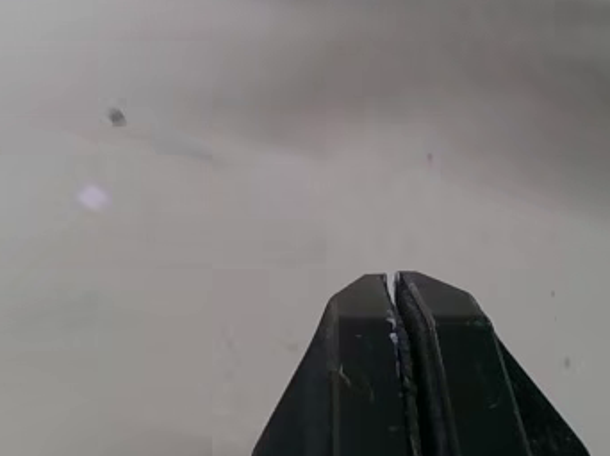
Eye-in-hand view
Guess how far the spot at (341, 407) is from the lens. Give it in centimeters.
Roughly 6.6 cm from the viewpoint.
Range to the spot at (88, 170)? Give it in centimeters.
I'd estimate 15.6 cm.
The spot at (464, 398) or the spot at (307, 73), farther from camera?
The spot at (307, 73) lies farther out.
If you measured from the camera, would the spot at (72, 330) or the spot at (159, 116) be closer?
The spot at (72, 330) is the nearer one.
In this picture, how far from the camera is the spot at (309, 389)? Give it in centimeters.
7.0 cm or so.
